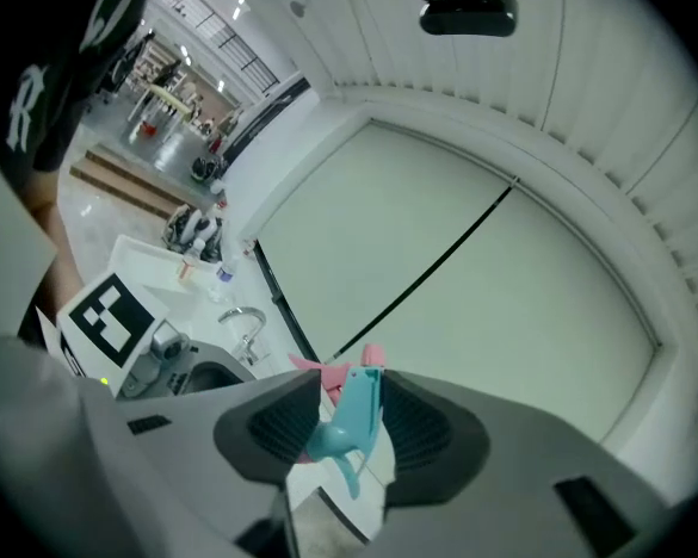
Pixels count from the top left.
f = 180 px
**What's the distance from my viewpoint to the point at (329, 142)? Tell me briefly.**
The depth is 1.80 meters.

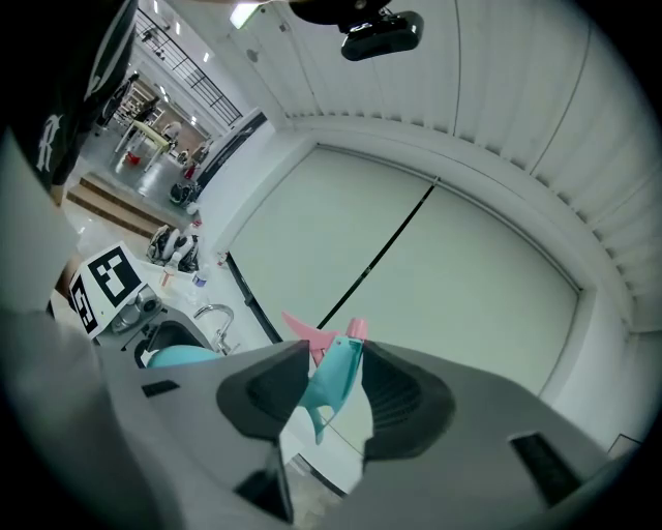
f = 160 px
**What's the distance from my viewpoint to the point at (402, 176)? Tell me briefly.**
The depth is 1.30 meters.

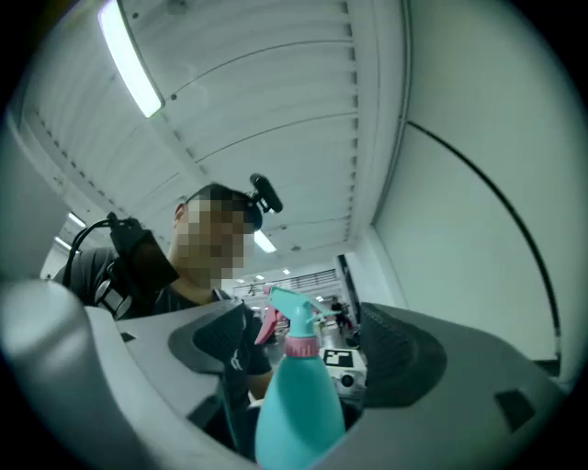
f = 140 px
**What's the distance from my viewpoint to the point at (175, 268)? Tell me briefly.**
The depth is 0.23 meters.

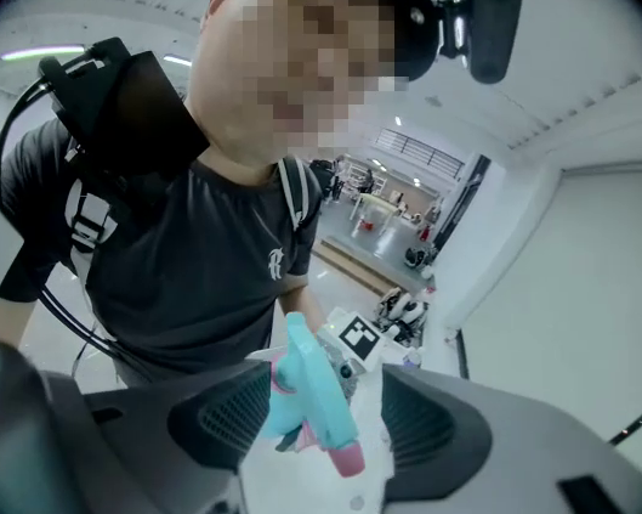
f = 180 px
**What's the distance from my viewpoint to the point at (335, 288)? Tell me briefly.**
The depth is 2.61 meters.

